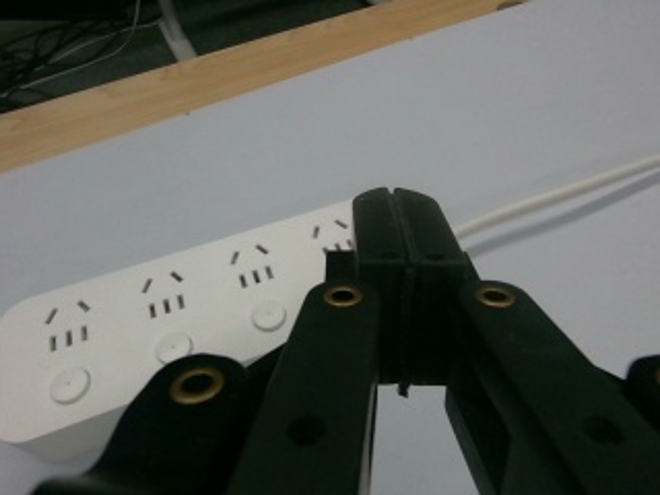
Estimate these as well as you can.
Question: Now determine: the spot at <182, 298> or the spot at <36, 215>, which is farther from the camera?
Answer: spot at <36, 215>

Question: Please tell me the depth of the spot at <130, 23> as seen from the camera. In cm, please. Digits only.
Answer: 178.0

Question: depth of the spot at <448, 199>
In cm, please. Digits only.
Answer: 28.2

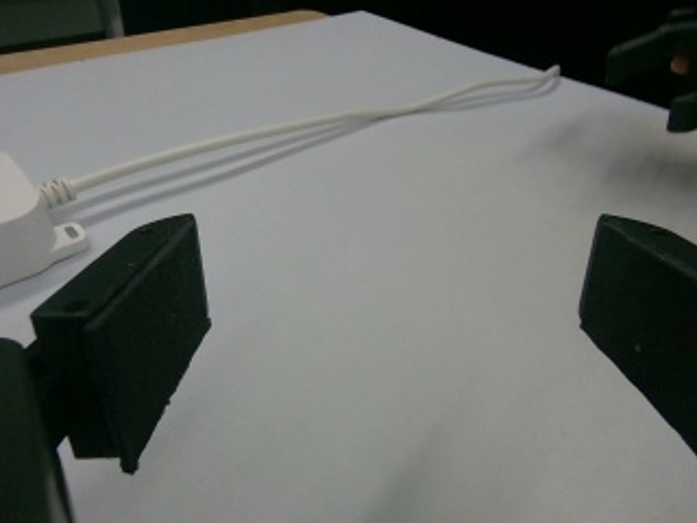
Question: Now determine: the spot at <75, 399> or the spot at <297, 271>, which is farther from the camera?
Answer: spot at <297, 271>

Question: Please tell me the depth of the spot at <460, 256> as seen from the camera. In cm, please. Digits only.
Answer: 26.5

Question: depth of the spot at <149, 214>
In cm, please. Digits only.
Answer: 26.0

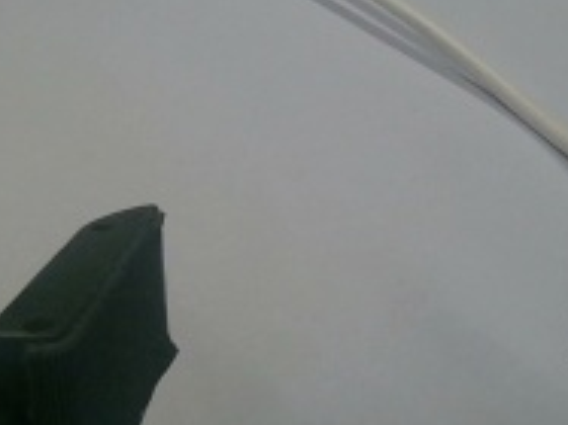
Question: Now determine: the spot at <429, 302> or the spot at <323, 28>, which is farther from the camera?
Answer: spot at <323, 28>

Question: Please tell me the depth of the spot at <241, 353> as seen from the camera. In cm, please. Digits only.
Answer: 16.6

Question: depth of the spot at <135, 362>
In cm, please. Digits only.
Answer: 8.7

